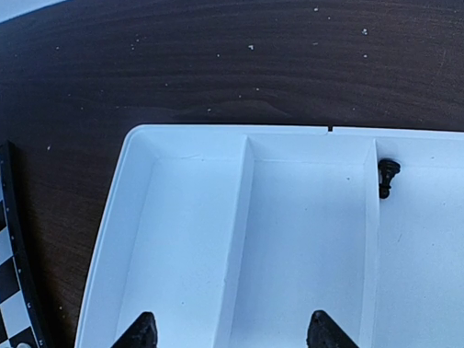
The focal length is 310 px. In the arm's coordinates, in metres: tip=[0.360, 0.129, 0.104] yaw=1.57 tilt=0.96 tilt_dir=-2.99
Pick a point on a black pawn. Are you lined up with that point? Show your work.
Black pawn: pixel (390, 168)
Spot straight below the gripper: (266, 326)
Offset right in the picture: about 0.089 m
Offset up in the picture: about 0.089 m
Picture right, in the arm's axes = (cos(yaw), sin(yaw)) = (cos(1.57), sin(1.57)) = (0.001, 1.000)
Picture up, in the arm's axes = (-sin(yaw), cos(yaw)) = (-1.000, 0.001)
Move = offset right * picture right + offset up * picture up = 0.089 * (0.001, 1.000) + 0.089 * (-1.000, 0.001) = (-0.089, 0.089) m
Target = tip + move = (0.360, 0.129) + (-0.089, 0.089) = (0.271, 0.218) m
Length of the move = sqrt((-0.089)^2 + 0.089^2) = 0.126 m
Lined up (within 0.02 m)? 0.126 >= 0.02, so no
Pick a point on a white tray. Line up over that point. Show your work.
White tray: pixel (238, 230)
Spot straight below the gripper: (266, 326)
Offset right in the picture: about -0.013 m
Offset up in the picture: about 0.058 m
Picture right, in the arm's axes = (cos(yaw), sin(yaw)) = (cos(1.57), sin(1.57)) = (0.001, 1.000)
Picture up, in the arm's axes = (-sin(yaw), cos(yaw)) = (-1.000, 0.001)
Move = offset right * picture right + offset up * picture up = -0.013 * (0.001, 1.000) + 0.058 * (-1.000, 0.001) = (-0.058, -0.013) m
Target = tip + move = (0.360, 0.129) + (-0.058, -0.013) = (0.302, 0.116) m
Length of the move = sqrt((-0.058)^2 + (-0.013)^2) = 0.059 m
Lined up before the move (within 0.02 m)? 0.059 >= 0.02, so no
